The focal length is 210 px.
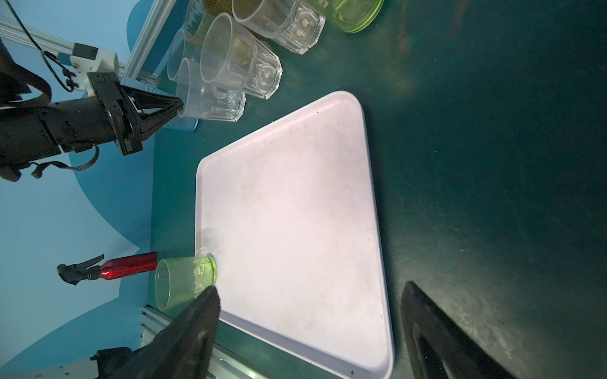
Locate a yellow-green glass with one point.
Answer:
(348, 14)

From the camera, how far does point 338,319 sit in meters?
0.223

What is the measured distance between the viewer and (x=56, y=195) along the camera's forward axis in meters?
0.569

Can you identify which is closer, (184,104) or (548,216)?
(548,216)

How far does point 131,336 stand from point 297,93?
2.707 feet

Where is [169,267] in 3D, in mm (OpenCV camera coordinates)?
(-215, 139, 337)

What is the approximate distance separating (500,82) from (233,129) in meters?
0.367

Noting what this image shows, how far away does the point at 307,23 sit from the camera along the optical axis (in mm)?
261

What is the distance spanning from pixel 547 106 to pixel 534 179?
0.151ft

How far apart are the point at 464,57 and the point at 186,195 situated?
55.9 cm

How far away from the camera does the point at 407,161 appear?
196 millimetres

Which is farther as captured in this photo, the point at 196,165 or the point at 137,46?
the point at 137,46

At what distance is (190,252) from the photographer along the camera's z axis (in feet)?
1.557

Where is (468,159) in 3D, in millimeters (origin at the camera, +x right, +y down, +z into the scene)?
(127, -10, 167)

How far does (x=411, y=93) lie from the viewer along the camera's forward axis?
198 mm

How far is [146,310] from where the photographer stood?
0.632m

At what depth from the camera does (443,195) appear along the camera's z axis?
0.576ft

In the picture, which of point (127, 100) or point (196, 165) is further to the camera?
point (196, 165)
